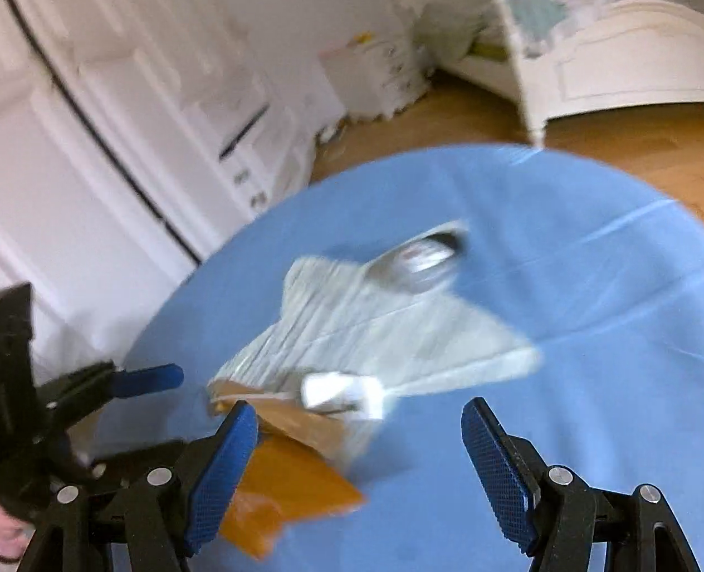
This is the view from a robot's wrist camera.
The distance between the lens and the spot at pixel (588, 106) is 1087 mm.
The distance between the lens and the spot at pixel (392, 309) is 224 mm.
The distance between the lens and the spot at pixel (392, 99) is 2238 mm.
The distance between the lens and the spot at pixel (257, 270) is 329 mm.
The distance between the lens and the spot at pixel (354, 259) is 278 mm.
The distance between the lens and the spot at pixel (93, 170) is 542 mm.
